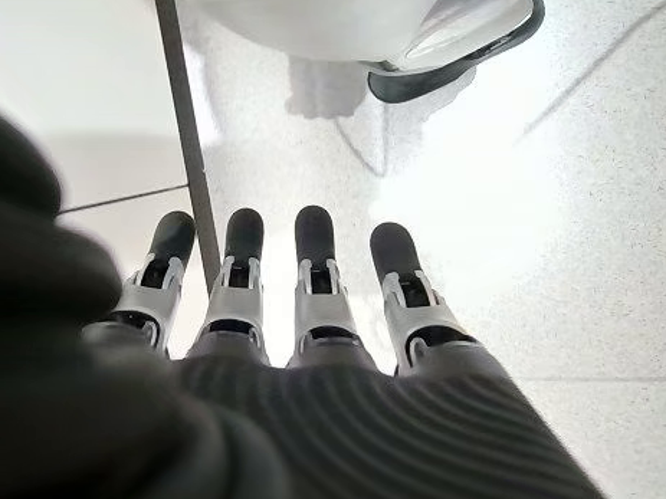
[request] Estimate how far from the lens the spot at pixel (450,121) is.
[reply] 54 centimeters
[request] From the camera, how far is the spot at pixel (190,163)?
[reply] 52 centimeters
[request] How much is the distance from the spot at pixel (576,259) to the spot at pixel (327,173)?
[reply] 30 centimeters
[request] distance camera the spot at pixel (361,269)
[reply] 60 centimeters
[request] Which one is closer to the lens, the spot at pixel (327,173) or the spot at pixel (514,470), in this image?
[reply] the spot at pixel (514,470)
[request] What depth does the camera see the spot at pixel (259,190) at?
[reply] 59 centimeters
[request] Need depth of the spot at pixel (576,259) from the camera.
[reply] 56 centimeters
